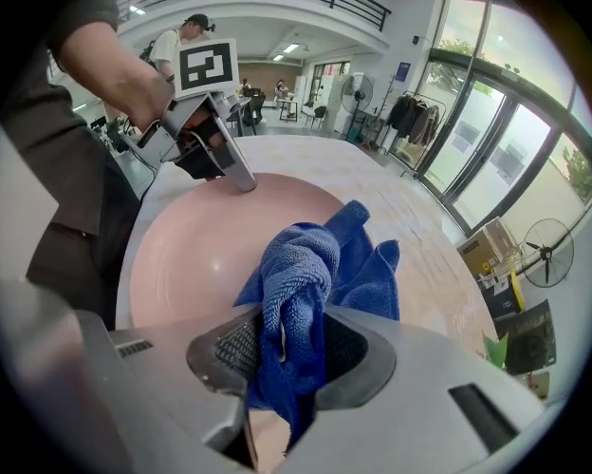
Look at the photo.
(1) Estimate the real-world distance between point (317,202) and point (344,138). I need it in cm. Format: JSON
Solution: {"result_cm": 392.0}
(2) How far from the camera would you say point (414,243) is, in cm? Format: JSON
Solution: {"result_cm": 22.1}
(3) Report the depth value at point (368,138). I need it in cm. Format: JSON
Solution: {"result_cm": 271.6}
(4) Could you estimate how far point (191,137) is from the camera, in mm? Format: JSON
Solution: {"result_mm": 132}
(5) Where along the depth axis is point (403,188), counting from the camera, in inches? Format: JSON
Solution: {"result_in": 76.7}
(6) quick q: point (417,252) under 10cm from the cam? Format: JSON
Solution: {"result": false}
